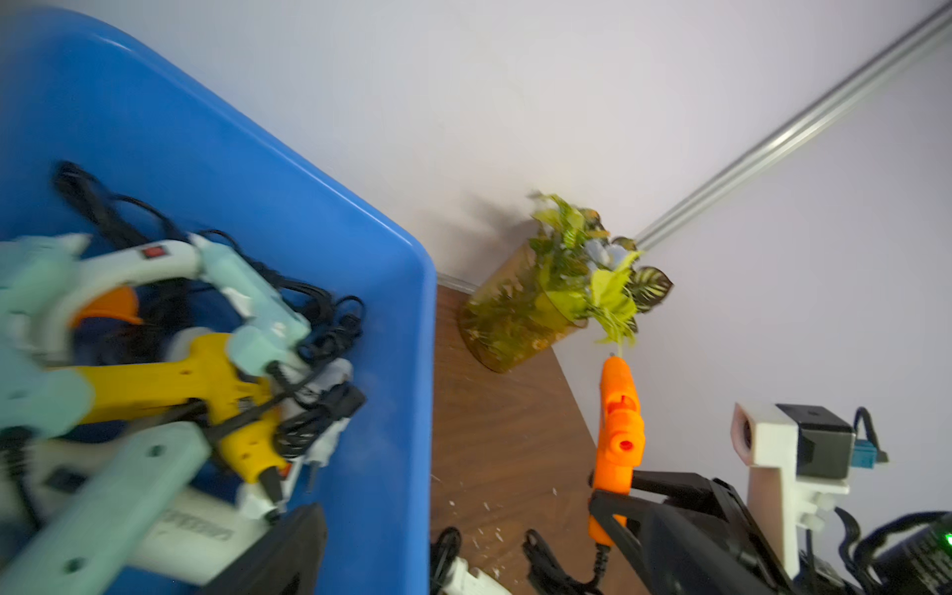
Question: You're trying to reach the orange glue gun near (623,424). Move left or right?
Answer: Right.

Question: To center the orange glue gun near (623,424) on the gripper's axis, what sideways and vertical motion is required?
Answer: 9.9 centimetres right and 7.2 centimetres down.

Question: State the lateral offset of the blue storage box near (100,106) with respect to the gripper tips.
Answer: 27.6 centimetres left.

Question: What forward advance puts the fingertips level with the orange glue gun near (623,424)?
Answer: 11.0 centimetres.

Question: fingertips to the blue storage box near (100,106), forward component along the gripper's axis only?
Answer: 22.5 centimetres.

